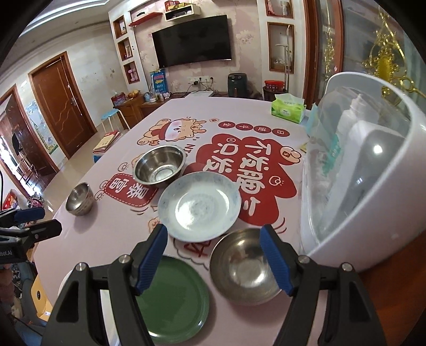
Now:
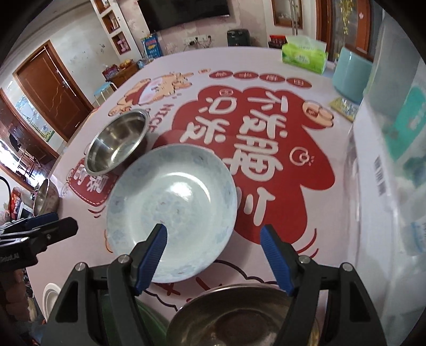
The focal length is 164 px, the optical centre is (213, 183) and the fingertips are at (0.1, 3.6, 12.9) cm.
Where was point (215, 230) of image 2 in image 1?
[228, 216]
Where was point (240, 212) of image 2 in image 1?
[241, 208]
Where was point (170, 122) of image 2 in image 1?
[194, 157]
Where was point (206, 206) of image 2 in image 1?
[223, 205]
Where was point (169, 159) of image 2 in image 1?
[198, 179]
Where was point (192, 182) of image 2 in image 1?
[213, 192]
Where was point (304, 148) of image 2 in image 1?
[278, 176]
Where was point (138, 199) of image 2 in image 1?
[178, 201]
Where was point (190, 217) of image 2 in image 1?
[213, 211]
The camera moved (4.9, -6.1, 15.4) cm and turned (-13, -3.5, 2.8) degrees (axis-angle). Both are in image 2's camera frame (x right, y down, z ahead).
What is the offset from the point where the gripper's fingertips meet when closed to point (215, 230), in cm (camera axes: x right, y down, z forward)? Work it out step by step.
In image 1: (228, 216)
Lens distortion: small
Without the rotation = (228, 216) rotated by (13, 3.5, -2.8) degrees = (239, 177)
Parallax in y = 177 - 230 = -53 px
Pixels from centre = 177 - 183 = -6 px
Depth = (focal length · move down - pixels from centre · move ahead) / parallax = (164 · (-6.1) - (-6) · 15.4) / (-53) = (-1000.4 - (-92.4)) / (-53) = -908 / (-53) = 17.1 cm
Right of the camera = (x - centre x) · depth / focal length = (215 - 213) · 17.1 / 164 = 0.2 cm
Down from the camera = (y - centre y) · depth / focal length = (230 - 183) · 17.1 / 164 = 4.9 cm
From the fingertips = (right, down, depth) - fingertips = (0.2, 4.9, 17.1) - (0.1, 3.6, 12.9) = (0.1, 1.3, 4.2) cm
If I closed now, would that point be between the fingertips? no
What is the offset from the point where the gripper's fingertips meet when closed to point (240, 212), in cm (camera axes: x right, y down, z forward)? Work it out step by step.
In image 1: (241, 208)
Lens distortion: small
Without the rotation = (241, 208) rotated by (13, 3.5, -2.8) degrees = (251, 169)
Parallax in y = 169 - 212 = -43 px
Pixels from centre = 169 - 183 = -14 px
Depth = (focal length · move down - pixels from centre · move ahead) / parallax = (164 · (-6.1) - (-14) · 15.4) / (-43) = (-1000.4 - (-215.6)) / (-43) = -784.8 / (-43) = 18.3 cm
Right of the camera = (x - centre x) · depth / focal length = (240 - 213) · 18.3 / 164 = 3.0 cm
Down from the camera = (y - centre y) · depth / focal length = (212 - 183) · 18.3 / 164 = 3.2 cm
From the fingertips = (right, down, depth) - fingertips = (3.0, 3.2, 18.3) - (0.1, 3.6, 12.9) = (2.9, -0.4, 5.4) cm
If I closed now, would that point be between the fingertips? no
